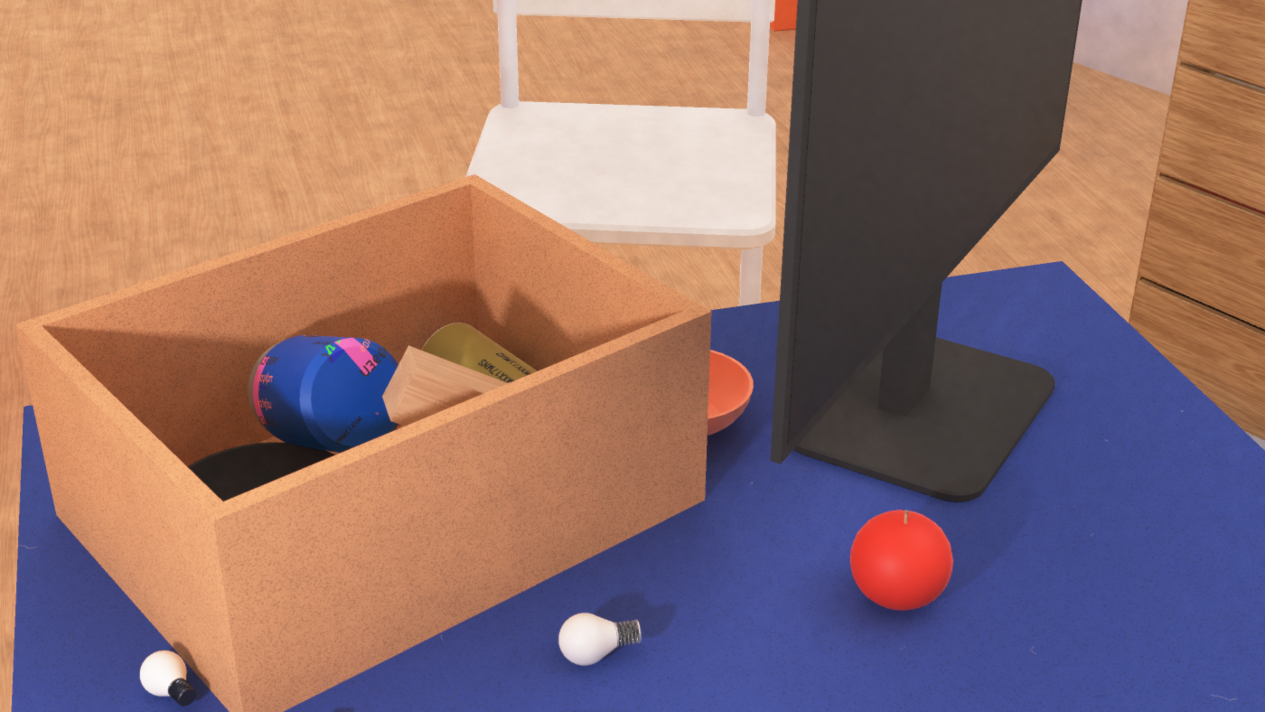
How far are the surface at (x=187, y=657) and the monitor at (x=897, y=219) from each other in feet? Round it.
2
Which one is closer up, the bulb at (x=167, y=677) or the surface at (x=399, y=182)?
bulb at (x=167, y=677)
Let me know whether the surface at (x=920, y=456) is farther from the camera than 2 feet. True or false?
True
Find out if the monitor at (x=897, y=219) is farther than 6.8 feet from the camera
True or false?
False
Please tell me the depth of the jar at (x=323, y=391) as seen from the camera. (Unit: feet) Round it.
4
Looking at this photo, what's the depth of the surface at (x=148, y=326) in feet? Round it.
4
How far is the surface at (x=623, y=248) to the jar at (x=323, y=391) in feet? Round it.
7
